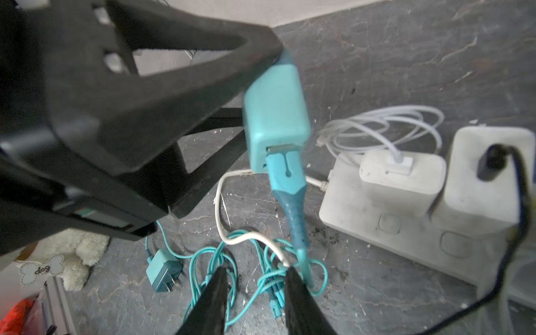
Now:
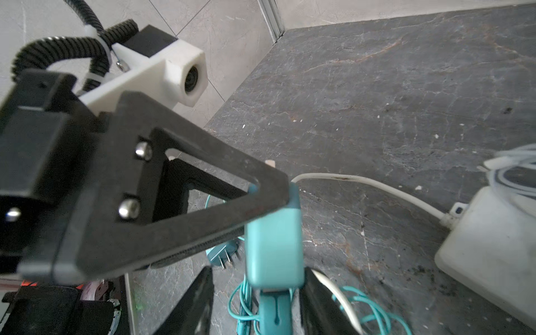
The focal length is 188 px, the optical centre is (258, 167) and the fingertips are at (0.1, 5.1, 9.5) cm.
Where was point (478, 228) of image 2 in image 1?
[337, 186]
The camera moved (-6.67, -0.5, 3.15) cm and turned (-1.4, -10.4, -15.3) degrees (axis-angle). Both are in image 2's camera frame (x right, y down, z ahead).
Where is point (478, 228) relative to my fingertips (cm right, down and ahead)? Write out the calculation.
Match in image 1: (337, 186)
Lens distortion: small
Without the rotation = (337, 186) rotated by (1.4, 10.4, 15.3) degrees = (372, 210)
Parallax in x = 372 − 478 = -106 px
Pixels from centre = 372 − 258 = 114 px
Depth = (focal length × move right − pixels from centre × move ahead) ÷ parallax = (188 × (-6.67) − 114 × 3.15) ÷ (-106) = (-1253.96 − 359.1) ÷ (-106) = -1613.06 ÷ (-106) = 15.2 cm
Right of the camera ≈ 17.9 cm
Down from the camera ≈ 4.6 cm
From the fingertips = (right, down, depth) − fingertips = (17.9, 4.6, 15.2) − (0.1, 5.1, 9.5) = (17.8, -0.5, 5.7) cm
Between the fingers? no
